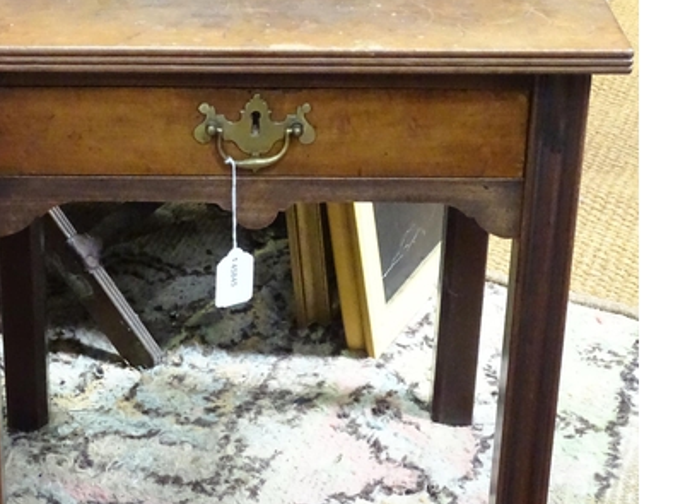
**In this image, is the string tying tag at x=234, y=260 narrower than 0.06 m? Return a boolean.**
true

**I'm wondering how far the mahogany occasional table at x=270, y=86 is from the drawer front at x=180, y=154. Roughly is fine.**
0.1 m

